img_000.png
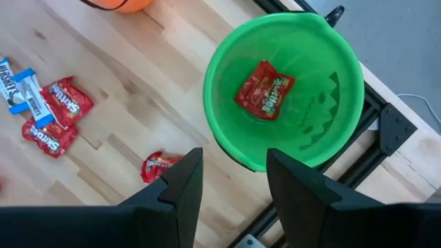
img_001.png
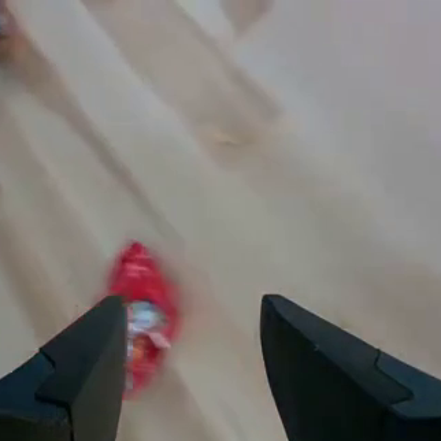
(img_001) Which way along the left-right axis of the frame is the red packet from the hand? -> left
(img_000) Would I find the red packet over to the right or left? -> left
